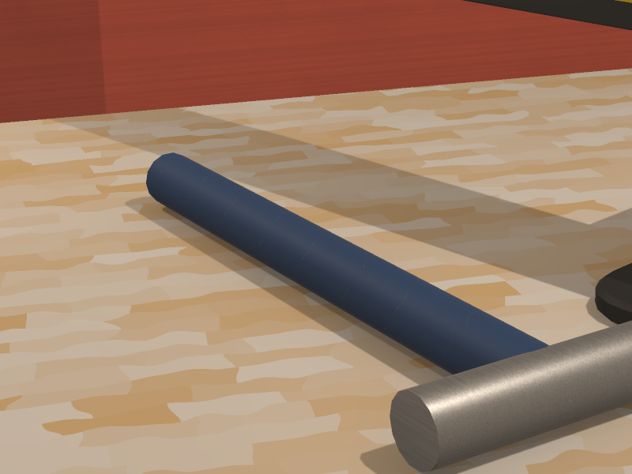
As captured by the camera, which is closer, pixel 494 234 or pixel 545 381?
pixel 545 381

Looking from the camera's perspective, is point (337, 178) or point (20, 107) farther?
point (20, 107)

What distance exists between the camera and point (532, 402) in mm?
494

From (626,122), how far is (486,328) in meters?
0.35

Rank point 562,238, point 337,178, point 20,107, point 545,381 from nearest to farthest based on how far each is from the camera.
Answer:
1. point 545,381
2. point 562,238
3. point 337,178
4. point 20,107

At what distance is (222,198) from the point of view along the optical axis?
26.60 inches

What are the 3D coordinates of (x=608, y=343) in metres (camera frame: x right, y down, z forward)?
(0.098, 0.035, 0.517)

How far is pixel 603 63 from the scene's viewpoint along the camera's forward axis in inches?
40.44

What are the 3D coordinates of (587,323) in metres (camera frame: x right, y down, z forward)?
(0.104, 0.033, 0.597)

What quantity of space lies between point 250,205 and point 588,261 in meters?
0.15

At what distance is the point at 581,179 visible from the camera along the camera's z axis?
30.02 inches

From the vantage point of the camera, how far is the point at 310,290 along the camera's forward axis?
622 mm

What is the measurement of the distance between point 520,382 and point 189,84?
1.673 ft

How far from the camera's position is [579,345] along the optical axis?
0.51m

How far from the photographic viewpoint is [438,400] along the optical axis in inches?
18.95

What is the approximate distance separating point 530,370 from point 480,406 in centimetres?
2.5

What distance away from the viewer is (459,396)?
48.5 cm
